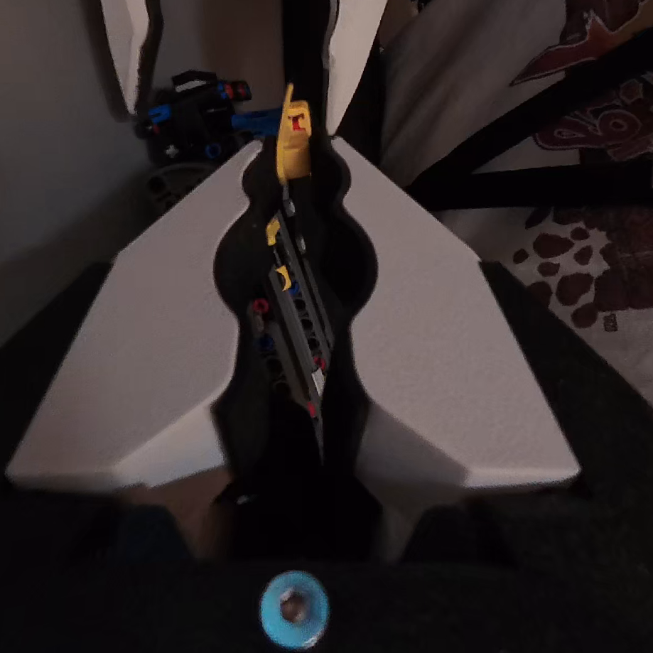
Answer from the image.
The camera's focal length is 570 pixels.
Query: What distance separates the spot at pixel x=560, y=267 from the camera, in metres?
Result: 0.207
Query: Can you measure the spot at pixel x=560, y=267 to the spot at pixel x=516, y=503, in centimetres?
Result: 15.8
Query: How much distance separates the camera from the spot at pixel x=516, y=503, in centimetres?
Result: 6.9
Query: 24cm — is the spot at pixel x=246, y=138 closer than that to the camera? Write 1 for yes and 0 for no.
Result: 1
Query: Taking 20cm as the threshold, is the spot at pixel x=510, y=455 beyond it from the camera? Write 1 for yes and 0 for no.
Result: 0
